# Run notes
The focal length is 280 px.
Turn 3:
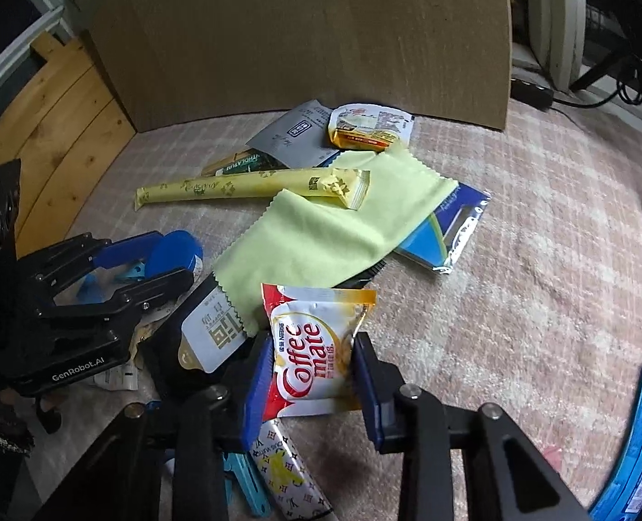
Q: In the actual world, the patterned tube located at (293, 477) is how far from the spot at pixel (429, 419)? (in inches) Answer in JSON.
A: {"answer_in": 3}
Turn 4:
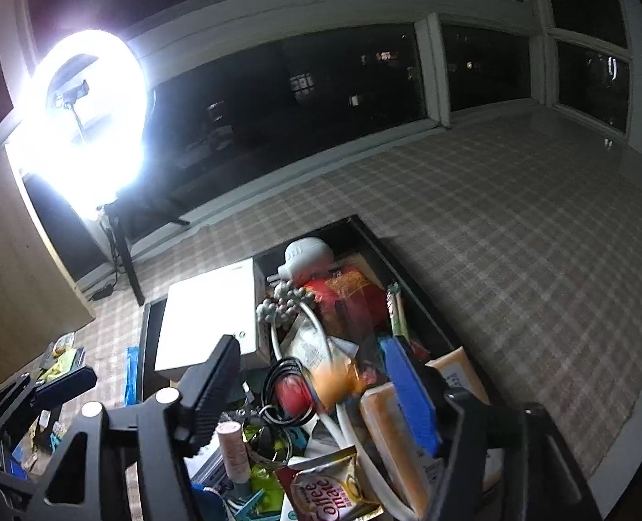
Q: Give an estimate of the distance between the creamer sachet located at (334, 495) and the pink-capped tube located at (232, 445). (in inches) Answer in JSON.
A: {"answer_in": 3}
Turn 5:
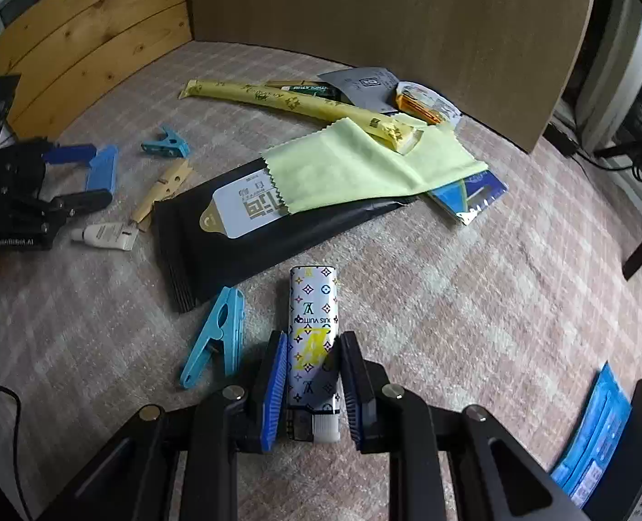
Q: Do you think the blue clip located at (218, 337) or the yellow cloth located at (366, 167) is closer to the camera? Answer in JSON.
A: {"answer": "blue clip"}
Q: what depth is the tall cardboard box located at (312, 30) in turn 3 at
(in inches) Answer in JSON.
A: {"answer_in": 6}
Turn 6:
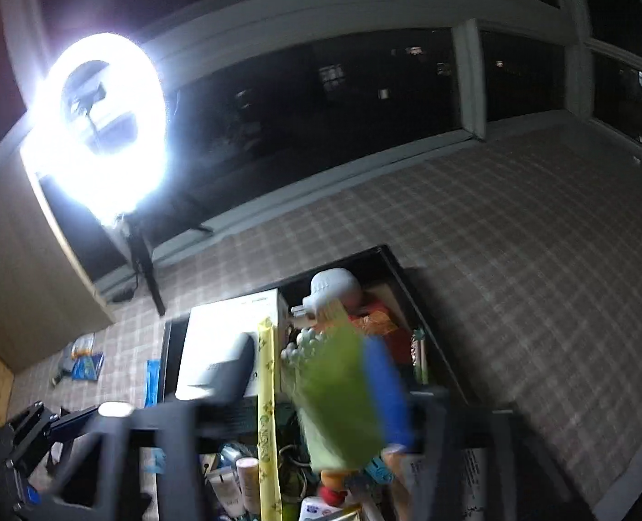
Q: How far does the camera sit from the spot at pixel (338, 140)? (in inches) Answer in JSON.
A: {"answer_in": 22}
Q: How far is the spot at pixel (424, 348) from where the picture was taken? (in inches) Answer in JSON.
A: {"answer_in": 10}
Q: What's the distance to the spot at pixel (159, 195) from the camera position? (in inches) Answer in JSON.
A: {"answer_in": 20}
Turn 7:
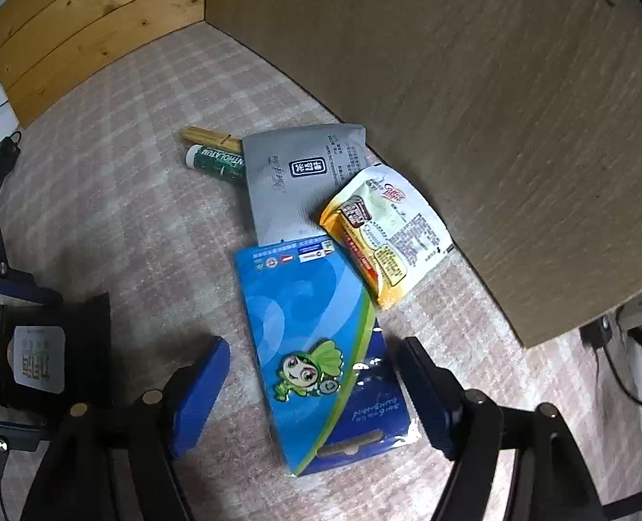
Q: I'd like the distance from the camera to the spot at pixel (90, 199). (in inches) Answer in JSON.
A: {"answer_in": 6}
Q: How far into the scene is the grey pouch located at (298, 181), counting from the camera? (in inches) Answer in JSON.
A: {"answer_in": 5}
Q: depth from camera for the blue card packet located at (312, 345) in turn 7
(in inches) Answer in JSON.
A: {"answer_in": 4}
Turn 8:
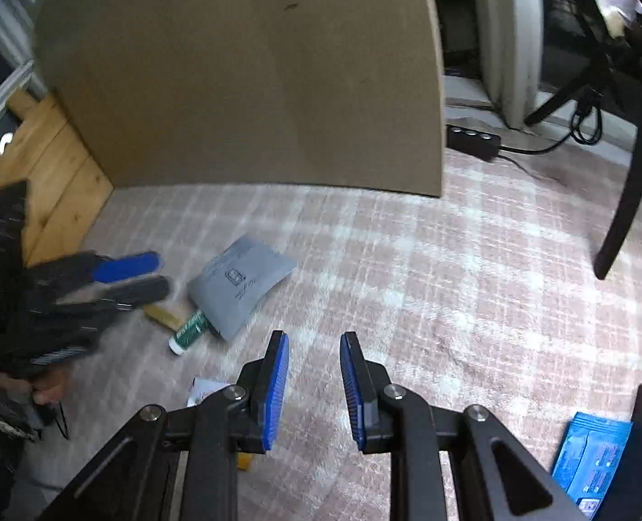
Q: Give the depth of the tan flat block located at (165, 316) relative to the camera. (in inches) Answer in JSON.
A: {"answer_in": 9}
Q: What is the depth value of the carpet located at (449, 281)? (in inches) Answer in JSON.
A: {"answer_in": 6}
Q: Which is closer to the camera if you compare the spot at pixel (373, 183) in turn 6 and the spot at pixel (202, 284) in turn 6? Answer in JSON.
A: {"answer": "spot at pixel (202, 284) in turn 6"}
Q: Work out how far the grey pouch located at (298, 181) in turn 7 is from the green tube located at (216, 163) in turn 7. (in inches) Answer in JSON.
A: {"answer_in": 2}
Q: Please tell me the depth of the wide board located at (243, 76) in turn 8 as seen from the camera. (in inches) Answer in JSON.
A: {"answer_in": 7}
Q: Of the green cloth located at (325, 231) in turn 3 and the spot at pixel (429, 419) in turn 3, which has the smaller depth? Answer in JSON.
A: {"answer": "spot at pixel (429, 419) in turn 3"}
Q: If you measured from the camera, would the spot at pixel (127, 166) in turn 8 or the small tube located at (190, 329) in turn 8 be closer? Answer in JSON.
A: {"answer": "small tube located at (190, 329) in turn 8"}
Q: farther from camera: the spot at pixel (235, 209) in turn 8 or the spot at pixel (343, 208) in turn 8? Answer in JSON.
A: {"answer": "spot at pixel (235, 209) in turn 8"}
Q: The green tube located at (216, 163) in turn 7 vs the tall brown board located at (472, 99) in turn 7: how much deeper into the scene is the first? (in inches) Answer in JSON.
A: {"answer_in": 2}
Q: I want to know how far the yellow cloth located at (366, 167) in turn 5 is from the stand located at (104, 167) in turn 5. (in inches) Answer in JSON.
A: {"answer_in": 9}
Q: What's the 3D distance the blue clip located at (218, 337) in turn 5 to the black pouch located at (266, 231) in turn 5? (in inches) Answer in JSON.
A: {"answer_in": 2}
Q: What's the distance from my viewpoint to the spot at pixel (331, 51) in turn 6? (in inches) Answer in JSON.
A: {"answer_in": 17}
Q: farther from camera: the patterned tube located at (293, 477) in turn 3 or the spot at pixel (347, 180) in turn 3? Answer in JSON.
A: {"answer": "spot at pixel (347, 180) in turn 3"}
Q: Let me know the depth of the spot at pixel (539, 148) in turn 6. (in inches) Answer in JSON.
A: {"answer_in": 21}
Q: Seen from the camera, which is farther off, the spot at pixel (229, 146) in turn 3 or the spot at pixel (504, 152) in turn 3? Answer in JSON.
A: {"answer": "spot at pixel (229, 146) in turn 3"}
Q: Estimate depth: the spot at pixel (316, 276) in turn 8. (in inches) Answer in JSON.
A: {"answer_in": 8}
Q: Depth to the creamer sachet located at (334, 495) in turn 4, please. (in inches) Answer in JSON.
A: {"answer_in": 5}
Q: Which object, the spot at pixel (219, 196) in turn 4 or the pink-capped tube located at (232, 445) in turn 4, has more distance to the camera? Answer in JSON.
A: {"answer": "spot at pixel (219, 196) in turn 4"}
